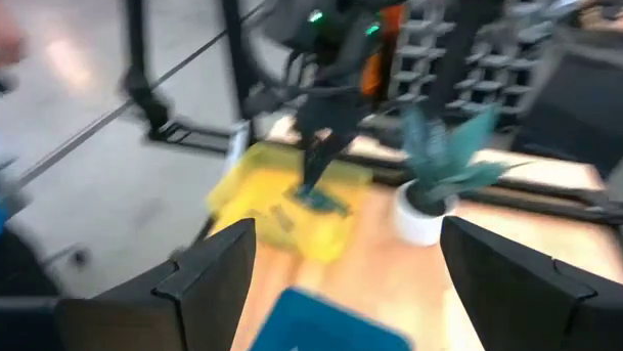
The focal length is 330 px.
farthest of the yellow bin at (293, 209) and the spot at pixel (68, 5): the spot at pixel (68, 5)
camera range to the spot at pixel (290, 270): 1.8 ft
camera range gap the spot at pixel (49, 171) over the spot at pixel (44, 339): 6.3 ft
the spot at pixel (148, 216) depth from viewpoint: 5.6 ft
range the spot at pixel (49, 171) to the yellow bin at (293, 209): 6.6 ft
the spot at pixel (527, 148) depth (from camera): 6.4 ft
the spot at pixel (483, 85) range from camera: 6.6 ft
